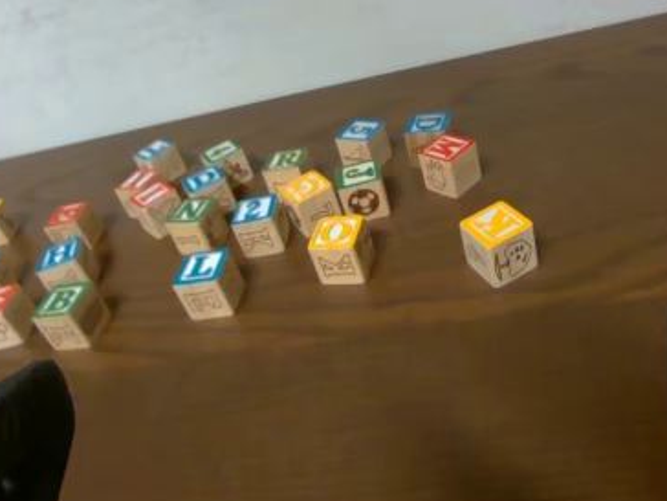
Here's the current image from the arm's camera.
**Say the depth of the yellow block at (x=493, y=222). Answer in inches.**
~13.0 inches

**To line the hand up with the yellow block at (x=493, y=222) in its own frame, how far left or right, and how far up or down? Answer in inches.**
right by 3.0 inches, down by 3.4 inches

